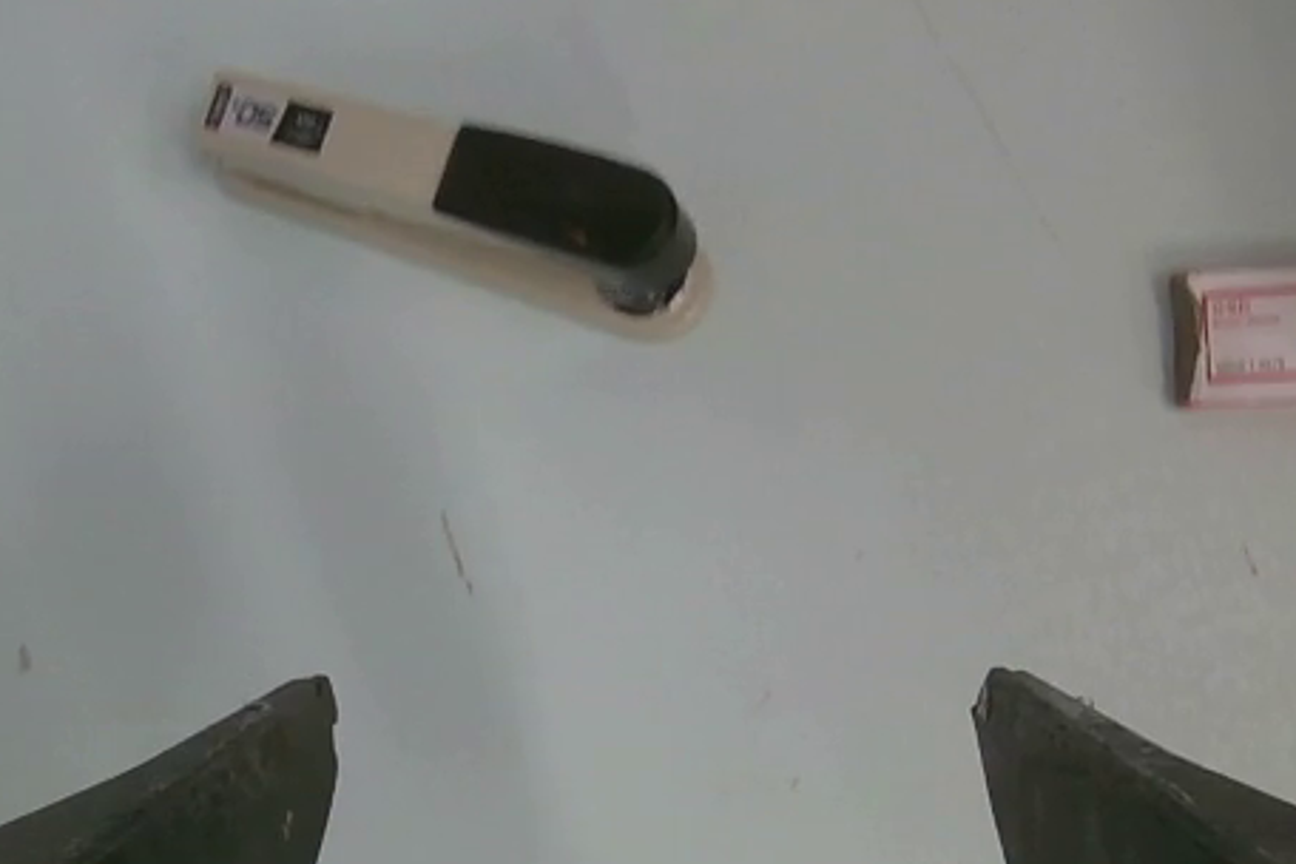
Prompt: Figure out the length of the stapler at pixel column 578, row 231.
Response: 15.0 cm

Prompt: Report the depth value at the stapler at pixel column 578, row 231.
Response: 28.6 cm

